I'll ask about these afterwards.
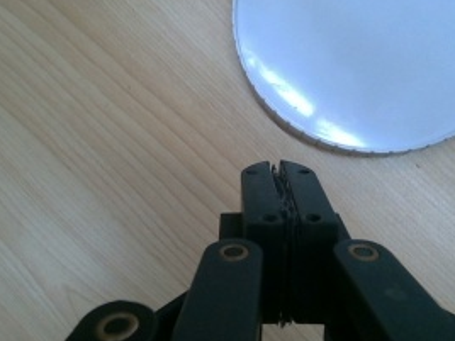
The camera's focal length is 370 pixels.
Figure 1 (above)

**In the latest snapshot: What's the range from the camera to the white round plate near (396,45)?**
~20.7 centimetres.

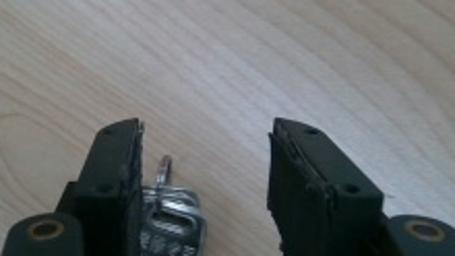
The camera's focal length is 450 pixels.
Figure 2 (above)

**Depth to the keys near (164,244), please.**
~14.3 centimetres.

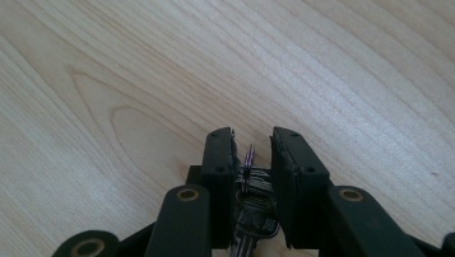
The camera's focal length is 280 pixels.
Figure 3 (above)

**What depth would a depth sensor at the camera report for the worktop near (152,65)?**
~13.0 centimetres.

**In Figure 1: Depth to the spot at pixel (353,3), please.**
~21.3 centimetres.

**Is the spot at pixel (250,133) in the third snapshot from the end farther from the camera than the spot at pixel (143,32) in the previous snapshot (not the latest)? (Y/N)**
Y.

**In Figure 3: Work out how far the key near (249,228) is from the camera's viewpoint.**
~10.0 centimetres.

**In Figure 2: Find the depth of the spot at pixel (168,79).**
~16.6 centimetres.

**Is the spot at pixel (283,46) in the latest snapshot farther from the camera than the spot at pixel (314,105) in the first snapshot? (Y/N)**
N.

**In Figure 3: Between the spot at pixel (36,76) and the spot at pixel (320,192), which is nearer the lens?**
The spot at pixel (320,192).

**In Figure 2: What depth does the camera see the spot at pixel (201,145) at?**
~16.2 centimetres.

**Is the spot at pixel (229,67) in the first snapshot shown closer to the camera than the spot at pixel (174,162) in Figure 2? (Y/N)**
N.

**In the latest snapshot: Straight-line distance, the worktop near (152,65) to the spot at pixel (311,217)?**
~9.6 centimetres.

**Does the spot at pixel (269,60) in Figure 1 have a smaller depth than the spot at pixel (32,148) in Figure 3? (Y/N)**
N.

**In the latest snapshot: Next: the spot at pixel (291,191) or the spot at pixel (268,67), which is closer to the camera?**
The spot at pixel (291,191).

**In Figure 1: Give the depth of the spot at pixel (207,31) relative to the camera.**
~23.8 centimetres.

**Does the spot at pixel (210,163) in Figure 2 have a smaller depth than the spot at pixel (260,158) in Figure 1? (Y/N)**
Y.

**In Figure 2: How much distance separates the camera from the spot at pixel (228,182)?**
~16.0 centimetres.

